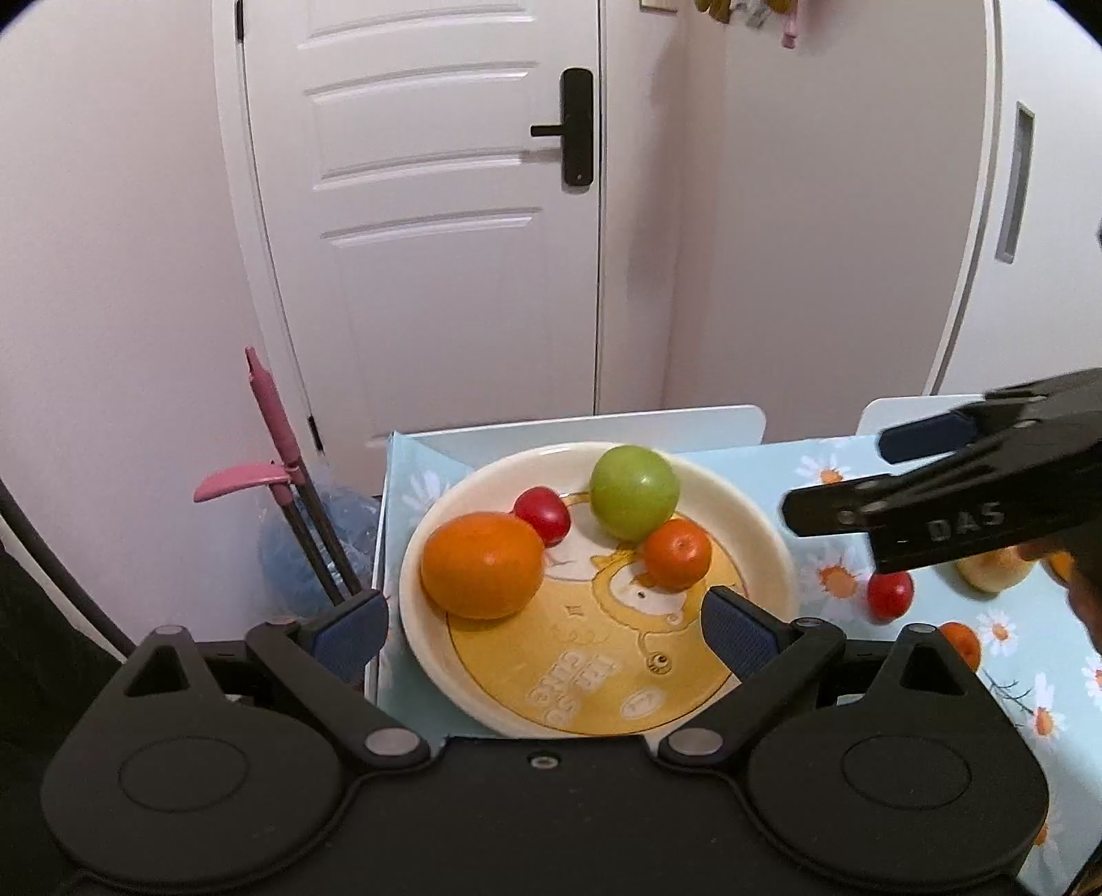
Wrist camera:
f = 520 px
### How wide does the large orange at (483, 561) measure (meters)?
0.059 m

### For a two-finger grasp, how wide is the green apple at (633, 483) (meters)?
0.051 m

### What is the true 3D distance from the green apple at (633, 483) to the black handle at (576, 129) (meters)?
0.960 m

